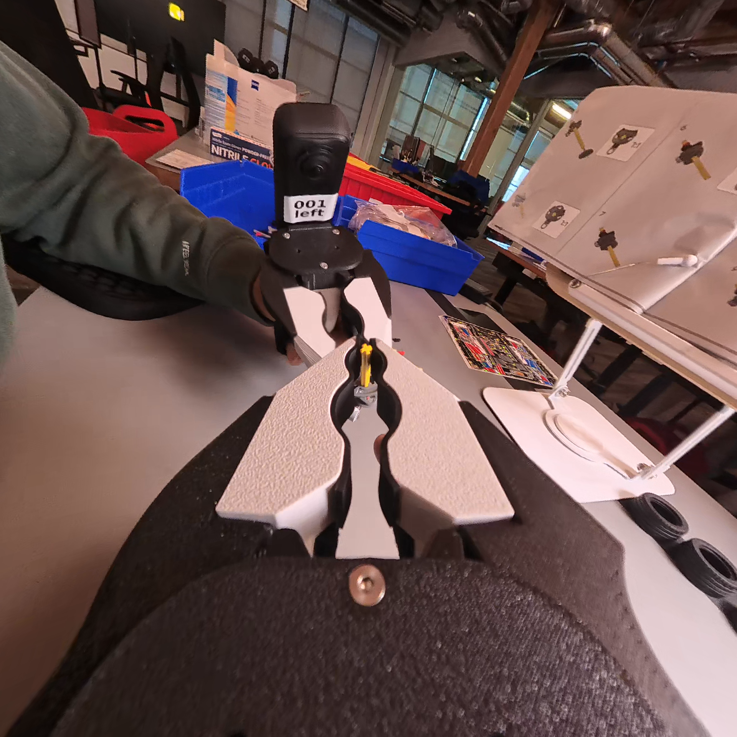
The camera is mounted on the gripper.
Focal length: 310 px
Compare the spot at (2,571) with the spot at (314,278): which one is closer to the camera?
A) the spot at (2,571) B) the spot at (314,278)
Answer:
A) the spot at (2,571)
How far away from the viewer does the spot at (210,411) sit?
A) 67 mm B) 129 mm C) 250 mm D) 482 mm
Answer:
C) 250 mm
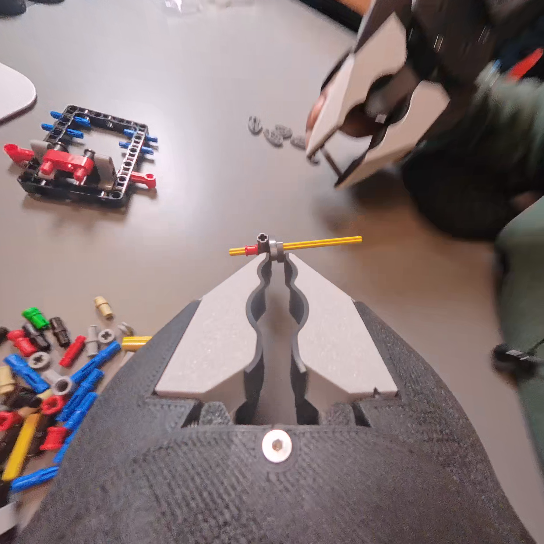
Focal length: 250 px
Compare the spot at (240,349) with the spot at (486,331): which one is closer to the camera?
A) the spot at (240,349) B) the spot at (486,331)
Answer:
A) the spot at (240,349)
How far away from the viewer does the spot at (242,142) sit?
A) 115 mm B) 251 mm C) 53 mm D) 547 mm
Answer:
B) 251 mm
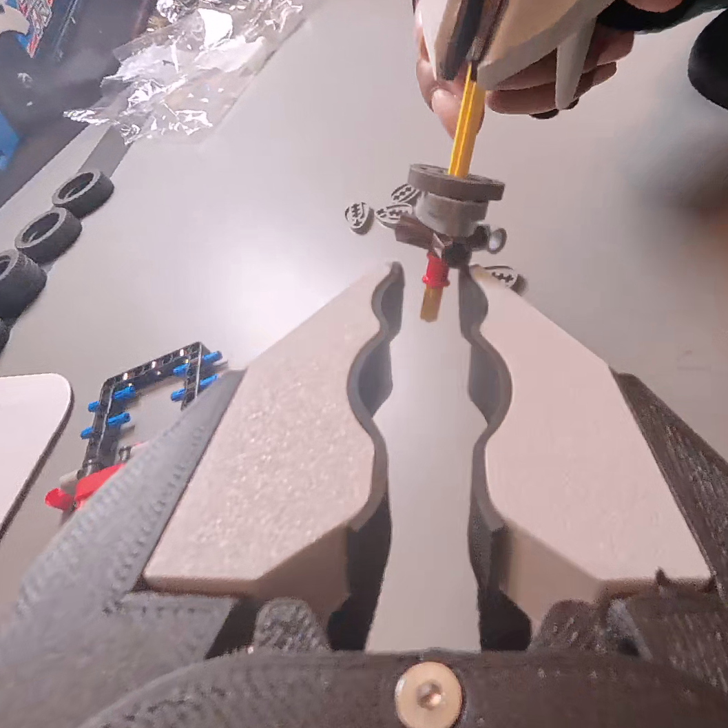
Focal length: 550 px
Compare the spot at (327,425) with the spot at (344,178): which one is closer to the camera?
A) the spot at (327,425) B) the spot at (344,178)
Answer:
A) the spot at (327,425)
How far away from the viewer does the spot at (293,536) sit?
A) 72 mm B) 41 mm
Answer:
A) 72 mm
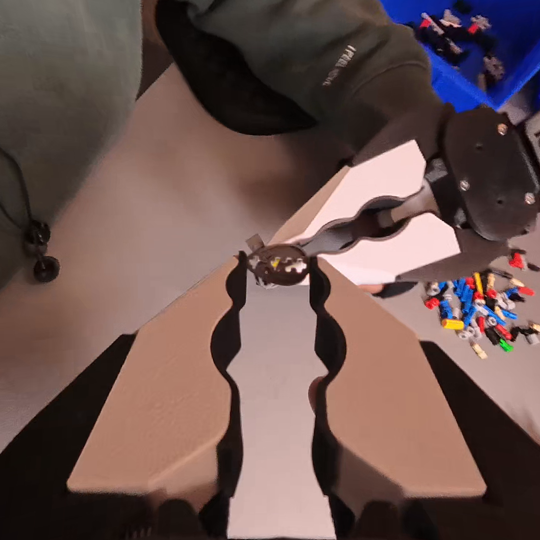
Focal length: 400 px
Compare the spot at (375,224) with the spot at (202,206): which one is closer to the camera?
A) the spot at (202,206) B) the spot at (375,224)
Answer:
B) the spot at (375,224)
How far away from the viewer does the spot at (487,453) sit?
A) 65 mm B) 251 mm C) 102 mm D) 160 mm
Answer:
A) 65 mm
